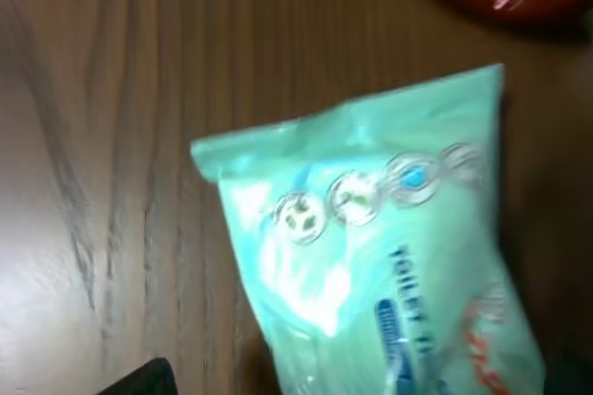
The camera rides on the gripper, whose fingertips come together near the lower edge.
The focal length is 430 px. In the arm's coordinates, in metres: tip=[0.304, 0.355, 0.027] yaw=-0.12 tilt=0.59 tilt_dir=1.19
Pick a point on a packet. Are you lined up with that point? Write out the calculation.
Packet: at (357, 184)
Where the gripper would land: (343, 384)
Offset right in the picture ≈ 0.003 m
Offset up in the picture ≈ 0.051 m
Picture right, in the arm's axes = (cos(yaw), sin(yaw)) = (cos(-0.12), sin(-0.12)) = (0.993, -0.120)
Picture up, in the arm's axes = (-sin(yaw), cos(yaw)) = (0.120, 0.993)
Move = offset right * picture right + offset up * picture up = 0.003 * (0.993, -0.120) + 0.051 * (0.120, 0.993) = (0.009, 0.050) m
New position = tip + move = (0.304, 0.355) + (0.009, 0.050) = (0.313, 0.405) m
Length of the move = sqrt(0.009^2 + 0.050^2) = 0.051 m
Lined up (within 0.02 m)? 0.051 >= 0.02, so no
